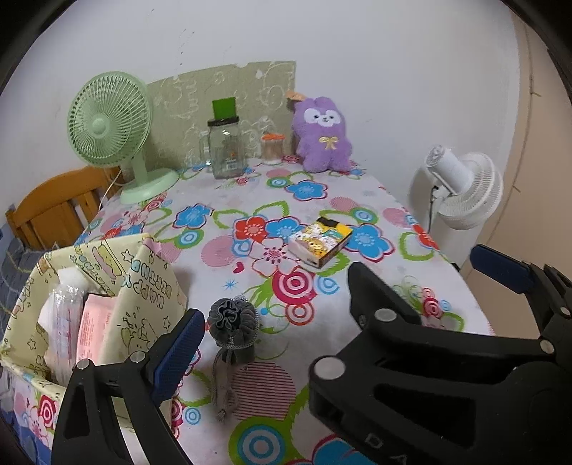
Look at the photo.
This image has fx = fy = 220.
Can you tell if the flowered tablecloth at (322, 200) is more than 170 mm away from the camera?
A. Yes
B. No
A.
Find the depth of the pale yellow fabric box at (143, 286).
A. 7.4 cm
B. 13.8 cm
B.
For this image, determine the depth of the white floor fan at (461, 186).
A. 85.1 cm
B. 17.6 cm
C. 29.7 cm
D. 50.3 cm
D.
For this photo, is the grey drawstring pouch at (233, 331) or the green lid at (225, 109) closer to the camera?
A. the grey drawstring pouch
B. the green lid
A.
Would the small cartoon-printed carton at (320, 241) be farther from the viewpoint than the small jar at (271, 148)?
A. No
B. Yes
A.
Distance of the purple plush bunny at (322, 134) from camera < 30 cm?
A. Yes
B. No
B.
